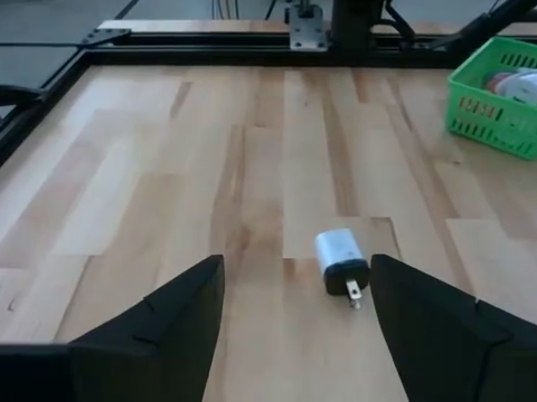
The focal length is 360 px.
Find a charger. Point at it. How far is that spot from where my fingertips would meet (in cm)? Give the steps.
Where the fingertips would meet: pixel (300, 267), depth ≈ 11.0 cm
Charger: pixel (342, 261), depth ≈ 22.8 cm
Ahead = object depth - fingertip depth = 22.8 - 11.0 = 11.8 cm
Right of the fingertips ≈ 3.8 cm
Down from the fingertips ≈ 1.7 cm
Distance = √(ahead² + right² + down²) = √(11.8² + 3.8² + 1.7²) = 12.5 cm
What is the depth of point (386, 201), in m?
0.310
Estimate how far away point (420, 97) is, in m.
0.435
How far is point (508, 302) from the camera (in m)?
0.241
